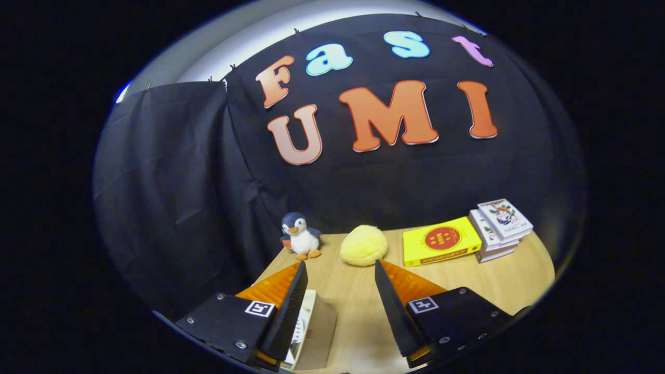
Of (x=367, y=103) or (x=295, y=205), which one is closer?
(x=367, y=103)

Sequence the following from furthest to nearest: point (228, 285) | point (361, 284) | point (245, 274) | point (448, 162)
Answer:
point (245, 274) > point (228, 285) > point (448, 162) > point (361, 284)

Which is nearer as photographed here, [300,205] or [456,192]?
[456,192]

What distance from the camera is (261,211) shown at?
1.007 m

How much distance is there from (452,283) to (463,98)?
739mm

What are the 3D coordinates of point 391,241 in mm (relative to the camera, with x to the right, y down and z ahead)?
(205, 210, 605)

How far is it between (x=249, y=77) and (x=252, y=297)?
1.239 metres

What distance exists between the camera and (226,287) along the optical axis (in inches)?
27.29

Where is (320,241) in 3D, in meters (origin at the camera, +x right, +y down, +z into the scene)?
(-0.078, 0.240, 0.713)

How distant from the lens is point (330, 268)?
555 millimetres

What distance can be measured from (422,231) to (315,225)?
0.595 metres

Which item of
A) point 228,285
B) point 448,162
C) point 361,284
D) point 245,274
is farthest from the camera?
point 245,274

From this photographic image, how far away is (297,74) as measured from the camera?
62.5 cm

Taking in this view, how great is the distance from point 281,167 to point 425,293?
0.920 metres

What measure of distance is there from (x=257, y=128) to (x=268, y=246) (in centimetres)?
86.6

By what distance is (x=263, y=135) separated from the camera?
0.850 metres

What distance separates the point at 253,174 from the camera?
99.5 centimetres

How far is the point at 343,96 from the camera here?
60.8 centimetres

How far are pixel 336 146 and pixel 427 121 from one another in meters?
0.400

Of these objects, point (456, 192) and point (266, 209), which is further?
point (266, 209)

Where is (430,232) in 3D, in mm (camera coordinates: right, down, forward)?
(324, 155, 521)

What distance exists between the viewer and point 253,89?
74.5 centimetres

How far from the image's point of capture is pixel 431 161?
59.0 centimetres
